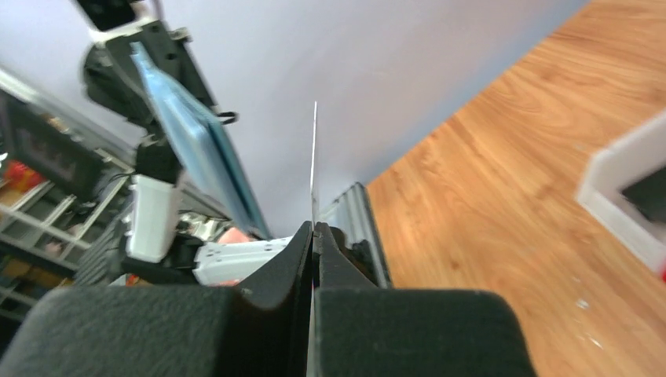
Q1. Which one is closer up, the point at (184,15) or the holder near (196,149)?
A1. the holder near (196,149)

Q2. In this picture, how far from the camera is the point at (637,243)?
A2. approximately 0.336 m

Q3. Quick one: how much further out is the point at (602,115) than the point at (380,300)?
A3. approximately 0.451 m

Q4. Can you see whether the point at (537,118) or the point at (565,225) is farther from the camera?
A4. the point at (537,118)

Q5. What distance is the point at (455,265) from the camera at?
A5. approximately 0.522 m

